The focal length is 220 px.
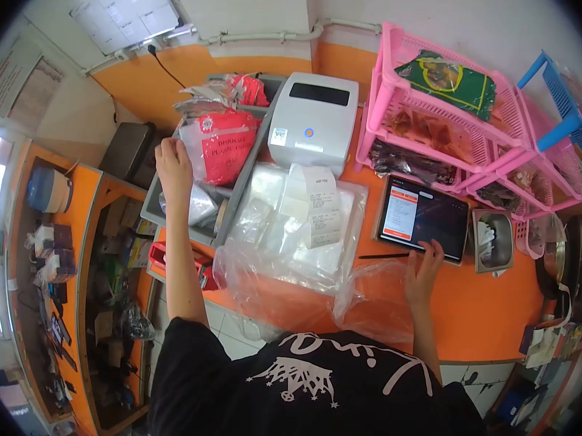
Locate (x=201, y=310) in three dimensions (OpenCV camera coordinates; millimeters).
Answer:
(-158, 162, 345)

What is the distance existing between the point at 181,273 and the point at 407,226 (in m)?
0.491

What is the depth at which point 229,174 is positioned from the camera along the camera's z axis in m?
0.476

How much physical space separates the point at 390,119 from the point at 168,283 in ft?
1.779

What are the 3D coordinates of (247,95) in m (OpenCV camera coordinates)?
(-0.120, -0.341, 0.547)

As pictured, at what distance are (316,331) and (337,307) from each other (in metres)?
0.122

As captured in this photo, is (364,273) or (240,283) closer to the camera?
(240,283)

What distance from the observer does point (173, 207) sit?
0.334 meters

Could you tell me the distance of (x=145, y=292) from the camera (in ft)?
4.247

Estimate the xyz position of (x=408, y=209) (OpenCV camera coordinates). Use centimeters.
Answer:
(28.5, -2.2, 49.0)

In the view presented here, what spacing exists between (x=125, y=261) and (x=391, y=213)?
1.456 meters

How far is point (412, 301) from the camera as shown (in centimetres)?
37.4

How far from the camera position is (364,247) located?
53.6 centimetres

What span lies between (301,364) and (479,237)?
52.4 cm

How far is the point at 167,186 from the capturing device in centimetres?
33.6

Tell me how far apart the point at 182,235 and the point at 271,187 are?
25.6 cm

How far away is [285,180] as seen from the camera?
52.7 cm

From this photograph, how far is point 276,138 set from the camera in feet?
1.478

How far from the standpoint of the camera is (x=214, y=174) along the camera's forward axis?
0.440 meters
